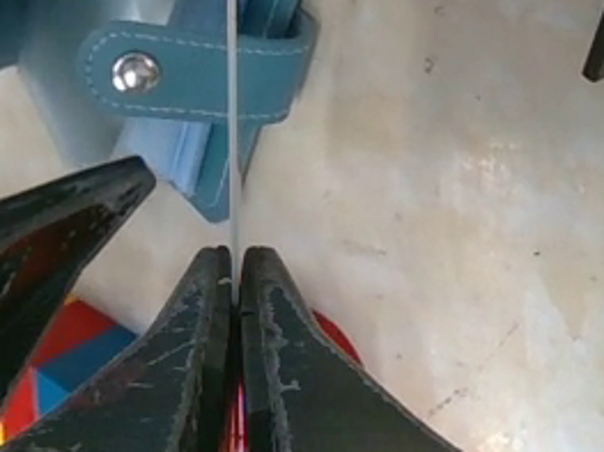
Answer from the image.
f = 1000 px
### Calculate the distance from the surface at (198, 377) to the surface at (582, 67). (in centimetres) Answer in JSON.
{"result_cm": 11}

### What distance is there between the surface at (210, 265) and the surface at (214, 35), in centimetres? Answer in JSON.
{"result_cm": 8}

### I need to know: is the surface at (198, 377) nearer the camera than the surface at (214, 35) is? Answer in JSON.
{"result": true}

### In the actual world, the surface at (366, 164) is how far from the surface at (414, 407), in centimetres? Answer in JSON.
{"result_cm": 6}

